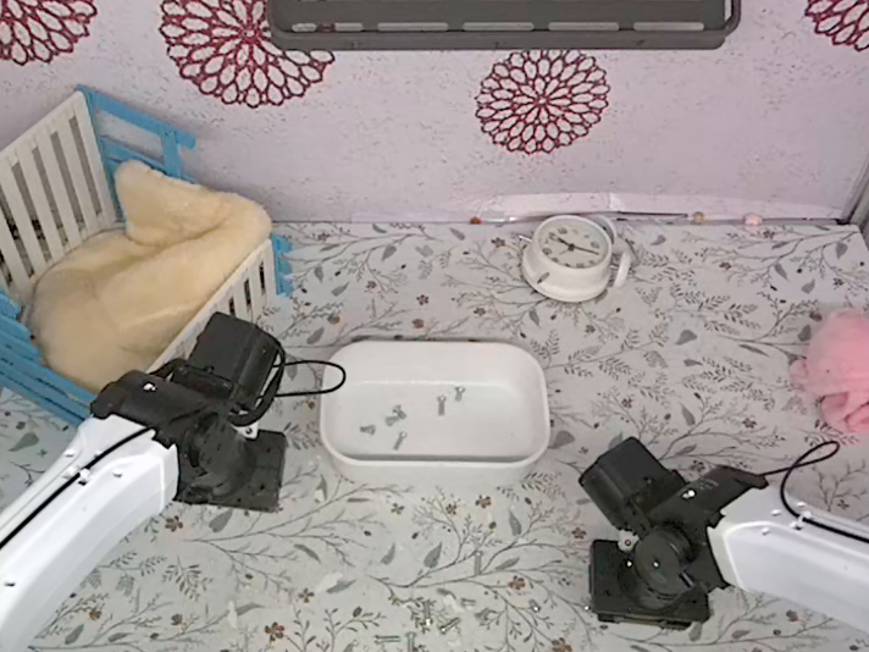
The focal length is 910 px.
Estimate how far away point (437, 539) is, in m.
0.95
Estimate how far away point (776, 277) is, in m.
1.18
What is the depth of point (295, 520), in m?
0.97
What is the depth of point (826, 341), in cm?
103.7
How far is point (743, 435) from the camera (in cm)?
103.2
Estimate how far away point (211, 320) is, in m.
0.69
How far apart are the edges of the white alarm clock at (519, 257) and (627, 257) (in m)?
0.14
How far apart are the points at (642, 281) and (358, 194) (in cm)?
40.0
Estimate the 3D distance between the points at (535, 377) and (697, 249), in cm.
36.5
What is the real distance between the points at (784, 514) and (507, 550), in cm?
38.4
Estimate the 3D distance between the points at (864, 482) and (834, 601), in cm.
50.1
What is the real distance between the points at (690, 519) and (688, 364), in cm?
49.1
